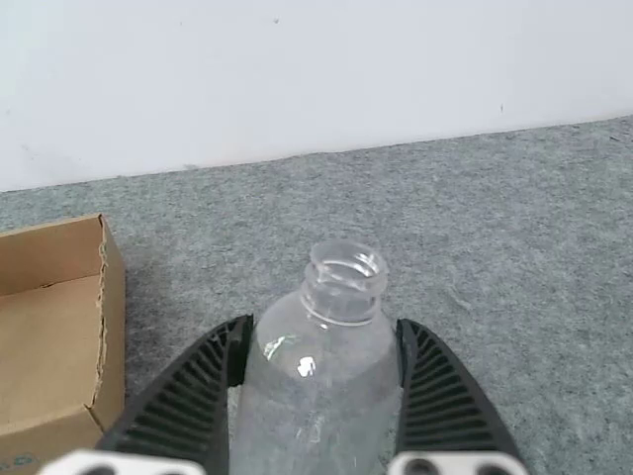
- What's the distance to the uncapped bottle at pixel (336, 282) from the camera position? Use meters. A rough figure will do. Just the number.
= 0.12
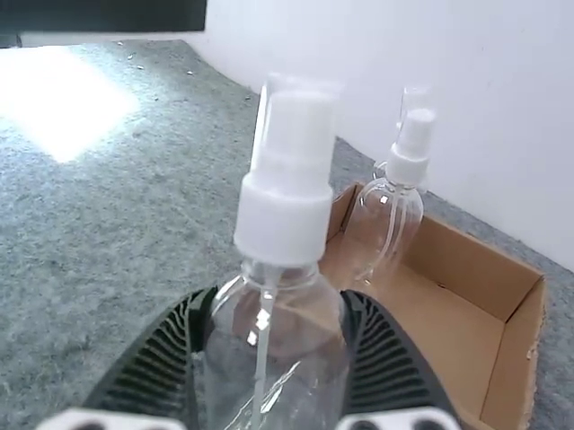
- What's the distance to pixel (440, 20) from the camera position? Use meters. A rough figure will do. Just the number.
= 0.41
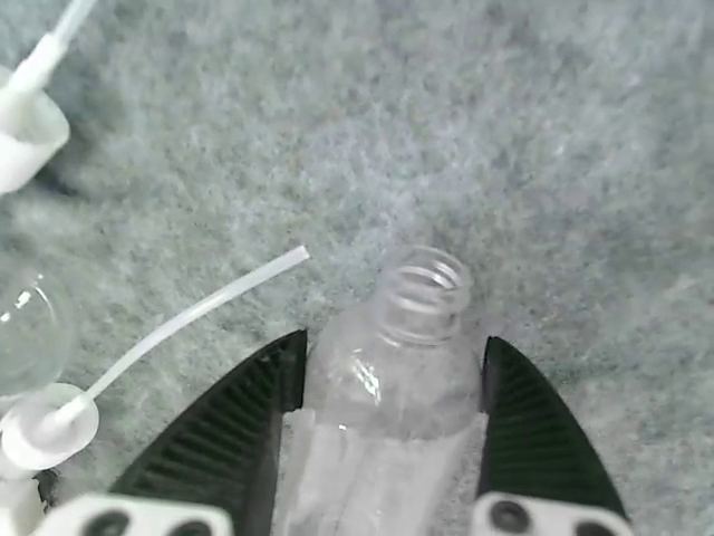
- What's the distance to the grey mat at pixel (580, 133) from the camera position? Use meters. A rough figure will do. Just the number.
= 0.11
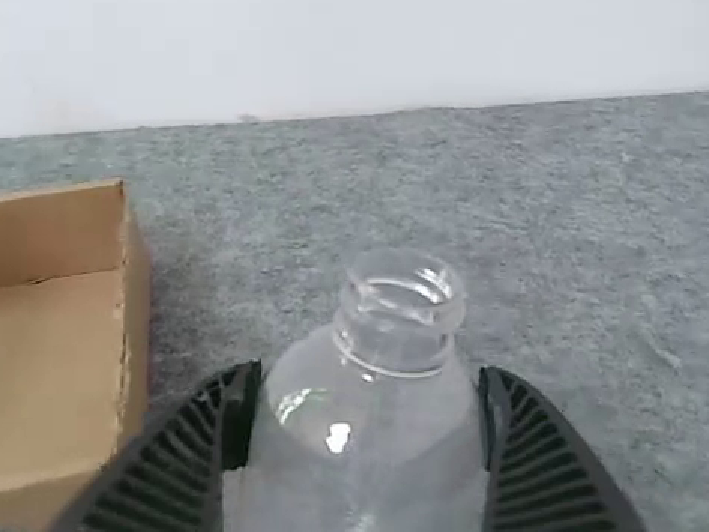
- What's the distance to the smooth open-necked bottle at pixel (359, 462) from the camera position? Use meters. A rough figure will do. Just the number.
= 0.12
